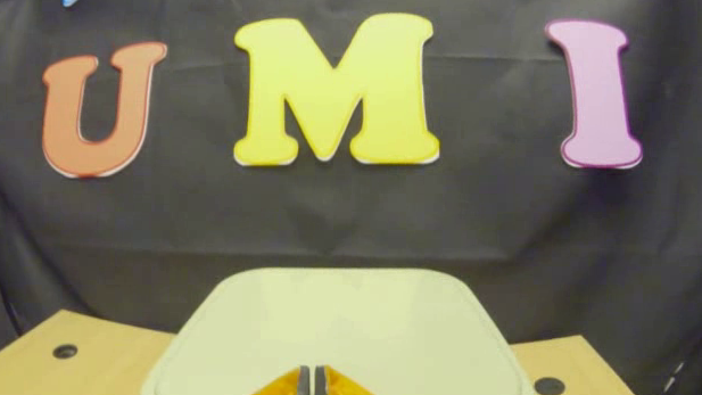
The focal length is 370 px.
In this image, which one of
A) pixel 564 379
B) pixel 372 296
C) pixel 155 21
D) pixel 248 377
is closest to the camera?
pixel 248 377

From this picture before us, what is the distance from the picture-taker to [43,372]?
0.40m

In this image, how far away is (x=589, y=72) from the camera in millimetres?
487

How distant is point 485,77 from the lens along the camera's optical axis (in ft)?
1.81

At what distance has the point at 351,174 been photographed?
0.61 metres

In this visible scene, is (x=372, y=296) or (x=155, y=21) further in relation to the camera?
(x=155, y=21)

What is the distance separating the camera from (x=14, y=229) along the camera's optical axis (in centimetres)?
59.1

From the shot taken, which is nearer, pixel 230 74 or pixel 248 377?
pixel 248 377

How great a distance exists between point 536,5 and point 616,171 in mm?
361

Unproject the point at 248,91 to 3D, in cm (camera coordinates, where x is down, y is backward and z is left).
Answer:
(-21.4, -59.6, 17.6)

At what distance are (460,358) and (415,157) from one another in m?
0.45

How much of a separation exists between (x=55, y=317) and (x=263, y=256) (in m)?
0.58

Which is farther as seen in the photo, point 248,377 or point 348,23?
point 348,23

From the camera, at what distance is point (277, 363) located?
6.88 inches

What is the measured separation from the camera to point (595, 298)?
0.57 meters

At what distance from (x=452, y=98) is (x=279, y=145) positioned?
0.31m

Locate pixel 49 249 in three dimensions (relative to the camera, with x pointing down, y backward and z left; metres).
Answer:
(0.125, -0.598, 0.676)

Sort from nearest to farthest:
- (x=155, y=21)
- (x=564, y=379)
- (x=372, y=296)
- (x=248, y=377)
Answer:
(x=248, y=377) → (x=372, y=296) → (x=564, y=379) → (x=155, y=21)

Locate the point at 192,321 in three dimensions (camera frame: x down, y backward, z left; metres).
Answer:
(0.094, -0.214, 0.106)

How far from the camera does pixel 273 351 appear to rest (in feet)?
0.62

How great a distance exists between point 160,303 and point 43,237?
1.125ft

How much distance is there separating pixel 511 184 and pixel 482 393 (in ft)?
1.58

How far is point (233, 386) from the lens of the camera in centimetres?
15.1
